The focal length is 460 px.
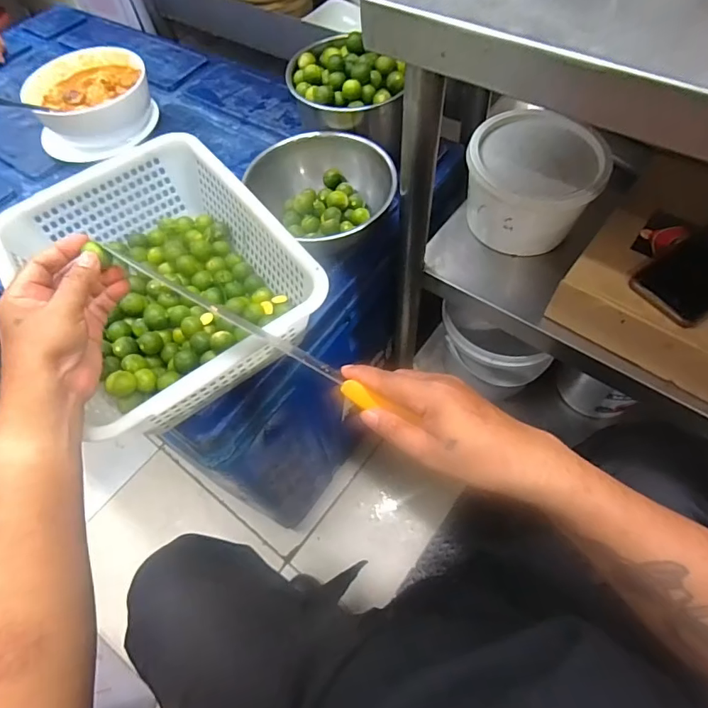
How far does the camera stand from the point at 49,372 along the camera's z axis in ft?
1.099

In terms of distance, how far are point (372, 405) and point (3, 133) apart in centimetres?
88.8

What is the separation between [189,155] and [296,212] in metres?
0.149

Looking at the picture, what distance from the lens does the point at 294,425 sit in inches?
25.16

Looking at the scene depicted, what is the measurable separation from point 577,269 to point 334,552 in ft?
2.324

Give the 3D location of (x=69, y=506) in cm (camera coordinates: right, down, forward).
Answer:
(-20.6, 11.1, 33.0)

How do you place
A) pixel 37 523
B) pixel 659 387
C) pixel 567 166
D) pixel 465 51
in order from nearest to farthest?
pixel 37 523
pixel 465 51
pixel 659 387
pixel 567 166

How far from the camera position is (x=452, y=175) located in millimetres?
666

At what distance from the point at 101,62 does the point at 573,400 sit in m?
1.008

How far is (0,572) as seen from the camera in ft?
0.944

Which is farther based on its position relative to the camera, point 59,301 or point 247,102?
point 247,102

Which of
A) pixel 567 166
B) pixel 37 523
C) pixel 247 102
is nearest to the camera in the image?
pixel 37 523

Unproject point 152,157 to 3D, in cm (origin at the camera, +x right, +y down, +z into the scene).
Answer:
(-25.5, -24.9, 57.7)

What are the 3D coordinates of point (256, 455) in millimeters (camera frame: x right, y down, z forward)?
(-123, 127, 575)

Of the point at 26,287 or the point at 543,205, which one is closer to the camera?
the point at 26,287

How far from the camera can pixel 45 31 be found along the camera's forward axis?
3.222ft

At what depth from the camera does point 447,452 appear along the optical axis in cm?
32.0

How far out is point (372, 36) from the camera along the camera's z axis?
0.377 metres

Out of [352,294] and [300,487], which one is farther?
[300,487]

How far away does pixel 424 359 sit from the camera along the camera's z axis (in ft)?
2.989

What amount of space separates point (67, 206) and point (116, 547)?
717 mm

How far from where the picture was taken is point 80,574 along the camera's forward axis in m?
0.323

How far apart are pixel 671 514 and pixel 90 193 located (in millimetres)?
679
